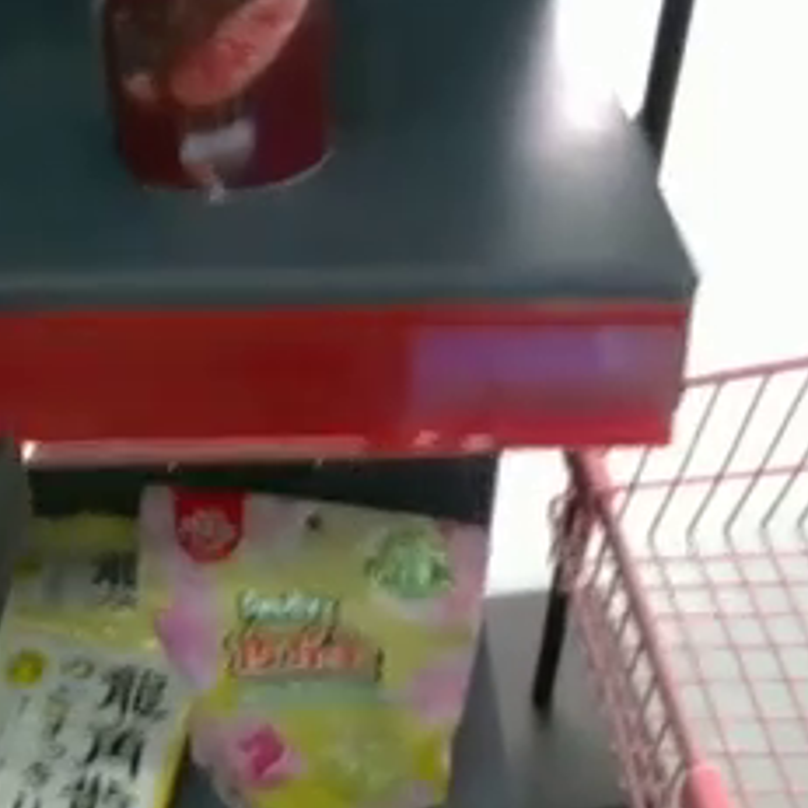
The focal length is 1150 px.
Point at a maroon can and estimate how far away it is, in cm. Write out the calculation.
Pixel: (211, 26)
Endpoints: (103, 40), (330, 40)
Size in pixels = 330 − 103 = 227 px
Physical size ≈ 5.9 cm
Depth = focal length × physical size ÷ size in pixels = 1150 × 5.9 ÷ 227 = 29.9 cm
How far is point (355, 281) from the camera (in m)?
0.295
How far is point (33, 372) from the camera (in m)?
0.295
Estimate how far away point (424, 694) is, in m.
0.574
